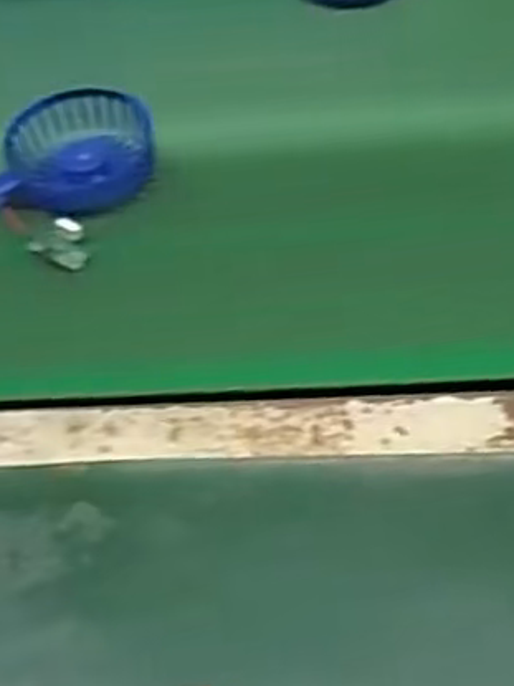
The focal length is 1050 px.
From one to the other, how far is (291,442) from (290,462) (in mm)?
17

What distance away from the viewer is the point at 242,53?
0.747m

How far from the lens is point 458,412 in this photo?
514 mm

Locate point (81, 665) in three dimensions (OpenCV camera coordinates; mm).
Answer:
(-74, 136, 454)

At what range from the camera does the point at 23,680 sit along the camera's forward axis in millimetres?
453

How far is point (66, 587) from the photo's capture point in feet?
1.553

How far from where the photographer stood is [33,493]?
510 millimetres

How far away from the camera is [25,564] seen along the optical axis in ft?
1.598

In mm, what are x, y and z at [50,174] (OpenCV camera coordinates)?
(-125, -102, 632)

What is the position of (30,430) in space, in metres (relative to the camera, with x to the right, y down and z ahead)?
(-0.113, 0.043, 0.532)

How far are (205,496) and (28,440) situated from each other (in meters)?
0.103

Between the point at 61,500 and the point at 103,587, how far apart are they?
0.053 metres

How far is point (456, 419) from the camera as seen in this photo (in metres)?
0.511

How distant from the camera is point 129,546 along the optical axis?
0.475 m

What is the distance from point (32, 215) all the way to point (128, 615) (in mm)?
261

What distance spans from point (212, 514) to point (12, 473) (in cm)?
10.8

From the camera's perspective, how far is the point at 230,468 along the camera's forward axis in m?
0.494
